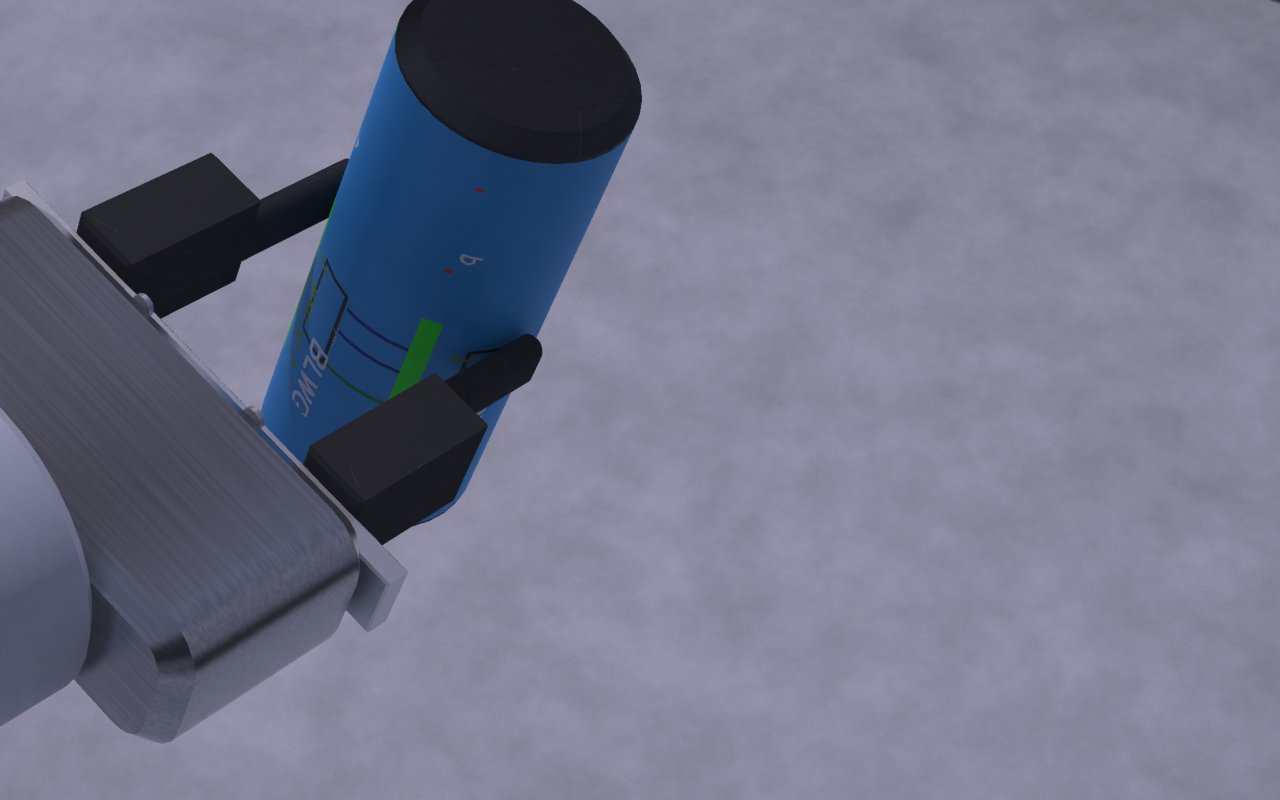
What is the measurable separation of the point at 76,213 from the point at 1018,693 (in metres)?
0.694

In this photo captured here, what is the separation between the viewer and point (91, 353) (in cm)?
49.1

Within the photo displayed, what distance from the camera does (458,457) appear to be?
0.522 meters

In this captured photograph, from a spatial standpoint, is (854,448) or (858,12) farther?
(858,12)

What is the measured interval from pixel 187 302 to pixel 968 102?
4.086ft

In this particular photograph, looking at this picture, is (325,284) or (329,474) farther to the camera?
(325,284)

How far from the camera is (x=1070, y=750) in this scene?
1390 millimetres

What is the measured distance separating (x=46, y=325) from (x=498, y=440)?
1.043m

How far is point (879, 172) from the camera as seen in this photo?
1691mm

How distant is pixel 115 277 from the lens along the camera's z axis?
0.520 m

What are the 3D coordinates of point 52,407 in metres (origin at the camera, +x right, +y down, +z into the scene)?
(-0.112, 0.001, 0.480)

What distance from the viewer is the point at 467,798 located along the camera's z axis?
1367mm

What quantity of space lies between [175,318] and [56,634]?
3.806 ft

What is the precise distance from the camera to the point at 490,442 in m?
1.533

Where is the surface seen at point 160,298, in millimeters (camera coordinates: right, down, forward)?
(-102, -22, 536)

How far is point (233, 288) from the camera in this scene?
5.300 ft

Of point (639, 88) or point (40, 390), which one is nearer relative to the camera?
point (40, 390)
